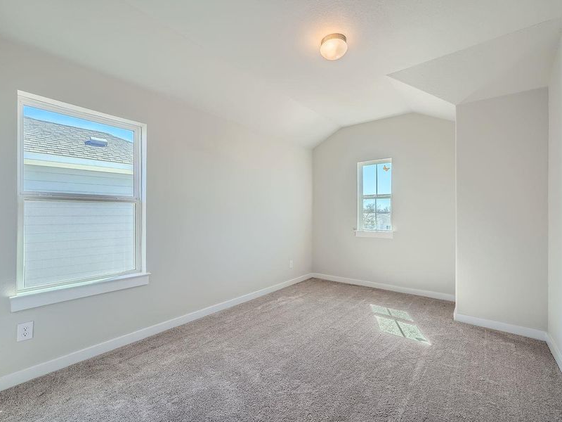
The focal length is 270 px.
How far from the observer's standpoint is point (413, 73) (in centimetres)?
269

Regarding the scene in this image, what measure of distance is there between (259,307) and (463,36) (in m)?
3.41

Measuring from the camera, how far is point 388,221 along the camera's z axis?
428 cm

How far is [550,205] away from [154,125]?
3803 millimetres

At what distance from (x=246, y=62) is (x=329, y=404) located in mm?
2878

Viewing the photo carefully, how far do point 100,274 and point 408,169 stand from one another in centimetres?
402

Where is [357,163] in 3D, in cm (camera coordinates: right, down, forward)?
(127, -79, 455)

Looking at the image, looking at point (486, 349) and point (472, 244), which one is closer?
point (486, 349)

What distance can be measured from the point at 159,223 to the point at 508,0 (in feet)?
10.8

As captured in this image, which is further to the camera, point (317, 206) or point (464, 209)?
point (317, 206)

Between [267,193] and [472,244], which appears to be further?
[267,193]

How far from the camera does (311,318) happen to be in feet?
10.3

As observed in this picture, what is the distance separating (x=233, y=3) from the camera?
1.90 metres

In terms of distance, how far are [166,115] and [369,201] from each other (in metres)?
3.22

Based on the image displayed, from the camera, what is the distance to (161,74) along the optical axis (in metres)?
2.57

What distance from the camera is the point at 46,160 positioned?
2174 millimetres

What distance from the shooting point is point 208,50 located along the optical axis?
8.08 feet

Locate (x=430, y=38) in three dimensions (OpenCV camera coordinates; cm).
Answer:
(121, -139, 220)

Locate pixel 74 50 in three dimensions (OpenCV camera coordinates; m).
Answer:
(-1.58, -1.22, 2.12)

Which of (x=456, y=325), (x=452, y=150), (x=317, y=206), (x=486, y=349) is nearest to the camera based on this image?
(x=486, y=349)

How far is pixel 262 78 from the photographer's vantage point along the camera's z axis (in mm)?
2972

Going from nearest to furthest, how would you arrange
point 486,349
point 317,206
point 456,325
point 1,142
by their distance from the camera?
point 1,142
point 486,349
point 456,325
point 317,206

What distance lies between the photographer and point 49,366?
2083 mm
